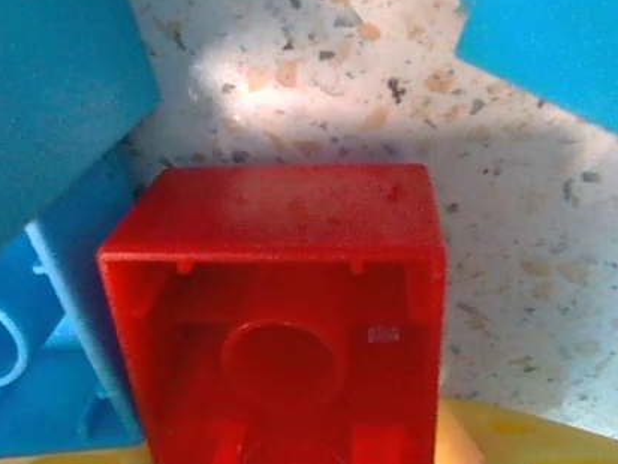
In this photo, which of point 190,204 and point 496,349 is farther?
point 496,349

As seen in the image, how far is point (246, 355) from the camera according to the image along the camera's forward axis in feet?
0.202

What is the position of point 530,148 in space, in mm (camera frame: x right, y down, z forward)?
(26, -10, 69)

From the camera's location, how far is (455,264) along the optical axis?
78 millimetres

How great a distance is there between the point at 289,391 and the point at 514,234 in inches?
1.39

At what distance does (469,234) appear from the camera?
0.249 ft

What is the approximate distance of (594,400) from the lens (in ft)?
0.287

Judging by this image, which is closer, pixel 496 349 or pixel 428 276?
pixel 428 276

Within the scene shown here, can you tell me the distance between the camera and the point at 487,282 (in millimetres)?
79

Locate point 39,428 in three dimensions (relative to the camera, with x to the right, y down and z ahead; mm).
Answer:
(-35, 25, 76)

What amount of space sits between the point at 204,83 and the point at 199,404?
0.037 metres

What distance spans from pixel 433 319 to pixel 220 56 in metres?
0.038

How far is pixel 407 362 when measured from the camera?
0.195 ft

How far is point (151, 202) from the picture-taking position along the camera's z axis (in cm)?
6.1

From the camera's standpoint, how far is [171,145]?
7.4cm

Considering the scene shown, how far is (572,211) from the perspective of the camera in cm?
7.3

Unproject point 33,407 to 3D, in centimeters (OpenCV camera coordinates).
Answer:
(-3.7, 2.4, 7.9)

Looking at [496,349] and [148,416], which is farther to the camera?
[496,349]

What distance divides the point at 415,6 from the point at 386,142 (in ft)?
0.053
